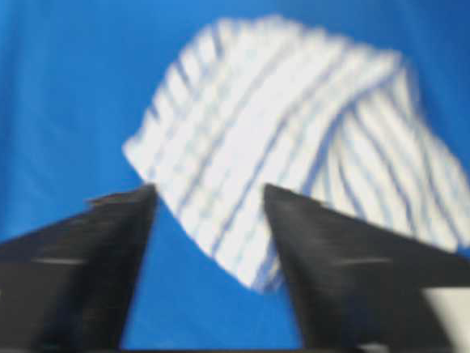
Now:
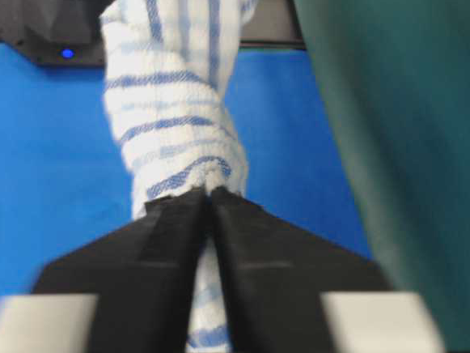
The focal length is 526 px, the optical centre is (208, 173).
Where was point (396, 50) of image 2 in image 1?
out of view
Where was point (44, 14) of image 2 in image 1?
out of view
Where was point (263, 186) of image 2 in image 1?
out of view
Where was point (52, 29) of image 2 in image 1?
out of view
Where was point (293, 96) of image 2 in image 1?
out of view
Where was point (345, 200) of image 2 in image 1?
out of view
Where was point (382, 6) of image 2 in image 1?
out of view
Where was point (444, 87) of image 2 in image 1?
out of view
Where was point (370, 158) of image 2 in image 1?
out of view
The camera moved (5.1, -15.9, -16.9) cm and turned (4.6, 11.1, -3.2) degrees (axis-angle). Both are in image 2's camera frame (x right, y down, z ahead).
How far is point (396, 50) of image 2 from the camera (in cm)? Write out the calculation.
Match in image 1: out of view, so can't triangulate
Depth by eye ≈ 57.6 cm
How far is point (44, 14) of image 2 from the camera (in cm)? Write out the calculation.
Match in image 1: out of view, so can't triangulate
Depth by eye ≈ 61.8 cm
